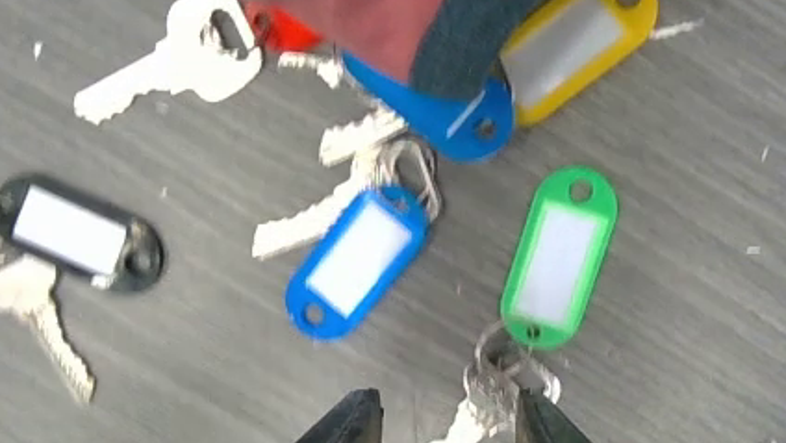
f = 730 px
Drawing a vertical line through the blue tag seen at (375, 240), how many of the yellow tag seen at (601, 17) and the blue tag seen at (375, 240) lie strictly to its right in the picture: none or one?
one
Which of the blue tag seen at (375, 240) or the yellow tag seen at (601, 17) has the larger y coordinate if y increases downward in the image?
the blue tag
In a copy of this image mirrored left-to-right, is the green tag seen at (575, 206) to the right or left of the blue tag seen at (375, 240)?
left
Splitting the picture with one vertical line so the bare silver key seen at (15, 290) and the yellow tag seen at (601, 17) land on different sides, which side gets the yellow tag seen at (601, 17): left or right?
right
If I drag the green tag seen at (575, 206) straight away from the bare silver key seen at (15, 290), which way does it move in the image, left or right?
right
